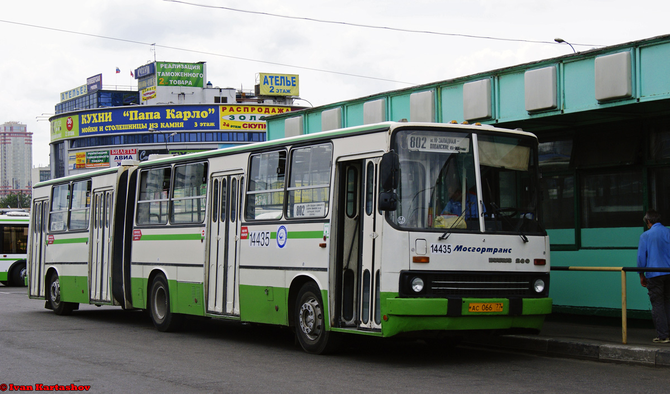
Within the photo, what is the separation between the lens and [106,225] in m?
16.4

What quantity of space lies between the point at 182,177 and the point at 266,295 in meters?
3.48

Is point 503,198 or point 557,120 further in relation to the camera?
point 557,120

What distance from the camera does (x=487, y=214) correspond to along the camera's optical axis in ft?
32.3

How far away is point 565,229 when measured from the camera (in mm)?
13852

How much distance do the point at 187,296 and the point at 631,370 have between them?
23.8 feet

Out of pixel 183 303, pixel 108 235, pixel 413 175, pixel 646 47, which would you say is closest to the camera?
pixel 413 175

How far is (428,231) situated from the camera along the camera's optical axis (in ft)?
31.0

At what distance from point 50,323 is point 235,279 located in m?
5.57

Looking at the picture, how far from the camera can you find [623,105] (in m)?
11.7

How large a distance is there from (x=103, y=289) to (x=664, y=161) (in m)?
10.7

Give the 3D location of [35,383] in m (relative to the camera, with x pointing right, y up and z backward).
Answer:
(-3.07, -1.92, -8.35)

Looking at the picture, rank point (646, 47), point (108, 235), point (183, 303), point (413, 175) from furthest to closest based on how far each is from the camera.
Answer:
point (108, 235) → point (183, 303) → point (646, 47) → point (413, 175)

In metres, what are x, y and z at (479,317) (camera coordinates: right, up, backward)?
(1.70, -1.42, -9.58)

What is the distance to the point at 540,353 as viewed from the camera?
11008mm

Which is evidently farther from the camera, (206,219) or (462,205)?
(206,219)

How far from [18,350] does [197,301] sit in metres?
2.99

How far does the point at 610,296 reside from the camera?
1294 centimetres

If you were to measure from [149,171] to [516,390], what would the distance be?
9.25 metres

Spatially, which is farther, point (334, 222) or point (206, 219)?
point (206, 219)

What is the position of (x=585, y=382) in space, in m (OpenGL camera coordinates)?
(2.60, -1.92, -8.43)

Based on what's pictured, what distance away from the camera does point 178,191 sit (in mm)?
14117

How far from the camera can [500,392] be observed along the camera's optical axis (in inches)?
307
